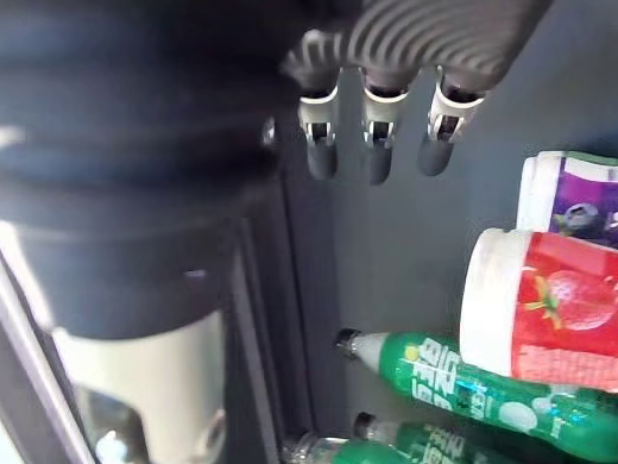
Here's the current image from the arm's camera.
point (101,420) camera depth: 6.5cm
real distance point (101,420) to point (207,282): 3.2cm
camera depth of point (371,294): 42.8cm
closer: point (183,384) or point (440,102): point (183,384)
camera range to point (207,282): 6.4cm
nearer the camera, point (585,157) or point (460,462): point (585,157)
